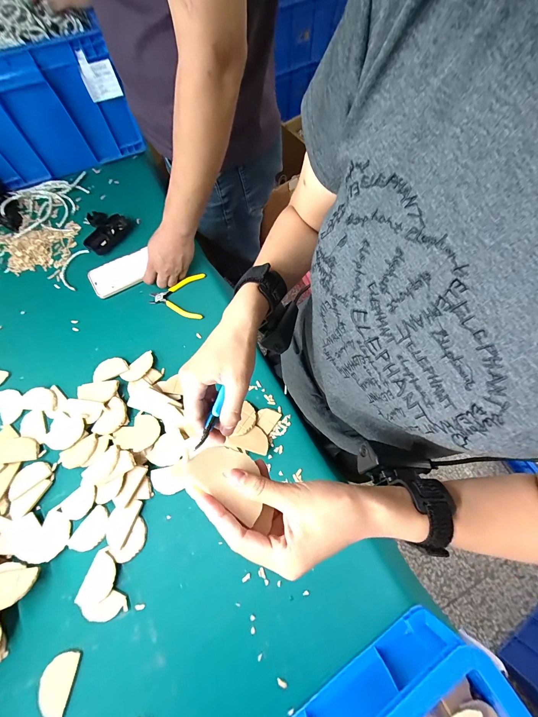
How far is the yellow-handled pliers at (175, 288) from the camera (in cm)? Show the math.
Opposite edges: (154, 302), (205, 274)
Physical size parallel to the image plane ≈ 12.8 cm
Apparent size = √((205 - 154)² + (302 - 274)²) = 58 px
Focal length ≈ 280 px
Distance from the camera = focal length × physical size / apparent size = 280 × 12.8 / 58 = 61.8 cm
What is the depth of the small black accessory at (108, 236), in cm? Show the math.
Opposite edges: (88, 222), (133, 222)
Physical size parallel to the image plane ≈ 10.7 cm
Apparent size = 133 - 88 = 45 px
Distance from the camera = focal length × physical size / apparent size = 280 × 10.7 / 45 = 66.6 cm
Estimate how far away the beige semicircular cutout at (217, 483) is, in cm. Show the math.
Opposite edges: (189, 459), (260, 513)
Physical size parallel to the image plane ≈ 7.5 cm
Apparent size = √((260 - 189)² + (513 - 459)²) = 89 px
Distance from the camera = focal length × physical size / apparent size = 280 × 7.5 / 89 = 23.6 cm
